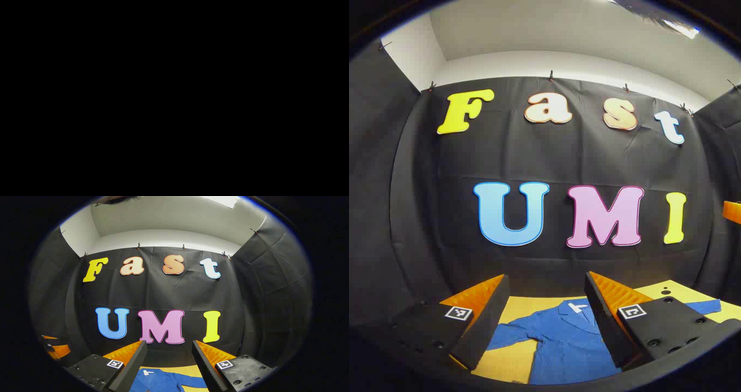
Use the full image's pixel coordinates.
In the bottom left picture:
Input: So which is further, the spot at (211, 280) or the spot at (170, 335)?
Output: spot at (211, 280)
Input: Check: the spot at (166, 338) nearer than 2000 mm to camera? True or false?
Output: true
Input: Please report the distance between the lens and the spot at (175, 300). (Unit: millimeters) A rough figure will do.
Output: 707
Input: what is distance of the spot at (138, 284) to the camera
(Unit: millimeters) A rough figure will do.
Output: 708
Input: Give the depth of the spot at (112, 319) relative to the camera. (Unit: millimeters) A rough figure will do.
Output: 616
